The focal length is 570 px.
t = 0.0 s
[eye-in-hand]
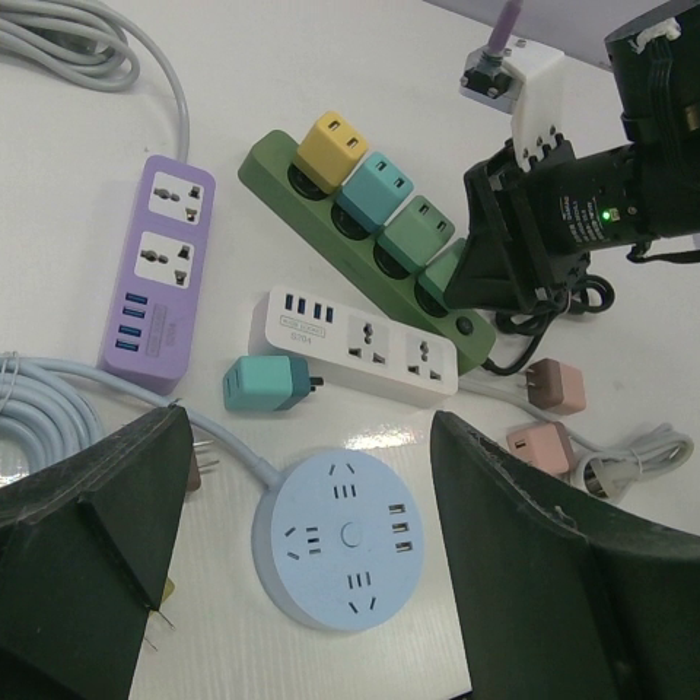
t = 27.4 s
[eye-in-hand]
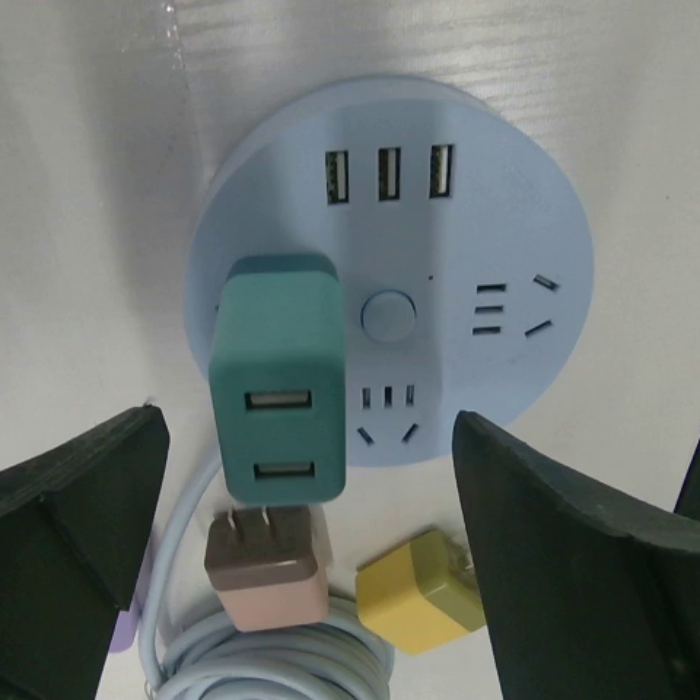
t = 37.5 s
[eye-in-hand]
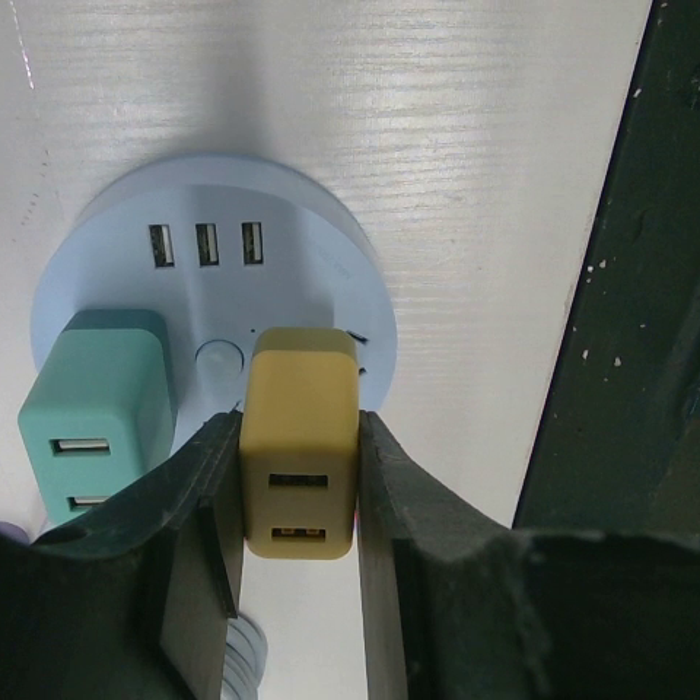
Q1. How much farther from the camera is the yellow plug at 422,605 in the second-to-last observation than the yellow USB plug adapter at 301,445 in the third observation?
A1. 0.105 m.

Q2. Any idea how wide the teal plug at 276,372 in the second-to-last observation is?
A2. Roughly 0.025 m.

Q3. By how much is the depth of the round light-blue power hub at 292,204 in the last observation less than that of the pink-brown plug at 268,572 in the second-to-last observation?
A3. 0.061 m.

